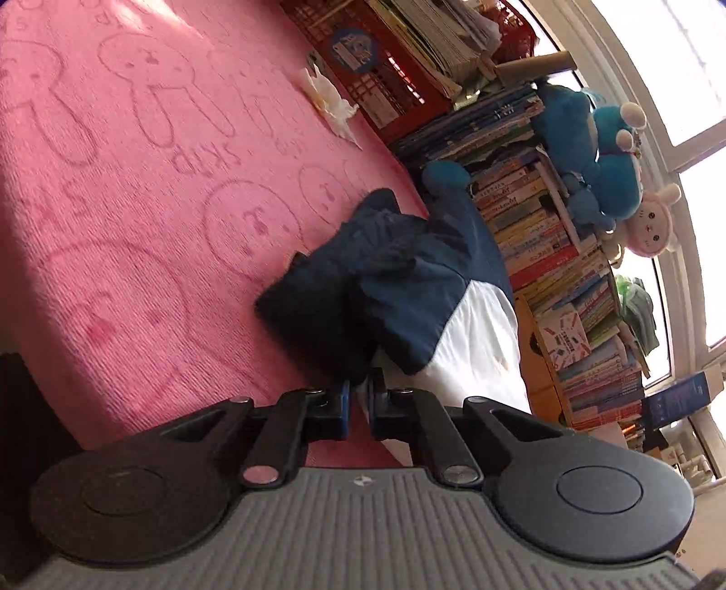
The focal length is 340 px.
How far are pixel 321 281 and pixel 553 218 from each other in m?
0.593

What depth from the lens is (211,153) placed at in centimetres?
16.0

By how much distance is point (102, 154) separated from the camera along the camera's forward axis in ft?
0.325

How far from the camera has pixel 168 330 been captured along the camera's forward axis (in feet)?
0.342

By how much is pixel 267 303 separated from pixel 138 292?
0.195 ft

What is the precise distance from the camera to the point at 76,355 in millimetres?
72

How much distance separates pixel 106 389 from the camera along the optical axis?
7.6cm

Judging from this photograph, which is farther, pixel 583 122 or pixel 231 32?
pixel 583 122

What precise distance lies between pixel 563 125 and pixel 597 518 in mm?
639

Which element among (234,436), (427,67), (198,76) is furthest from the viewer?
(427,67)

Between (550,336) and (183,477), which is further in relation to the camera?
(550,336)

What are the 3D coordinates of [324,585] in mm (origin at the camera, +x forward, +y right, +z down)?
(34, -5, 41)

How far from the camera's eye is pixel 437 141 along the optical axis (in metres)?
0.539

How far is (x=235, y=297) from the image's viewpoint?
13.8 centimetres

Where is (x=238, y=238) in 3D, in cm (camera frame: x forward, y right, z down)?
(15.4, -5.9, -2.7)

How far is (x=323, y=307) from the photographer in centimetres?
15.0

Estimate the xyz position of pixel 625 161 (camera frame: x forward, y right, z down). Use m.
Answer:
(0.468, 0.506, -0.255)

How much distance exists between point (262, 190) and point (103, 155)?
0.099 meters

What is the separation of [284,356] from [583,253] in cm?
69.4

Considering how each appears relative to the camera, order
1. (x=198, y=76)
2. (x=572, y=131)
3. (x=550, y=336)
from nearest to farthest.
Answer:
1. (x=198, y=76)
2. (x=572, y=131)
3. (x=550, y=336)

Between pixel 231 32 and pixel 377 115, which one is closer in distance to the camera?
pixel 231 32

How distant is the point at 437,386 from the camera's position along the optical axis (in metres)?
0.143

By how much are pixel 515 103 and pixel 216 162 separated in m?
0.529
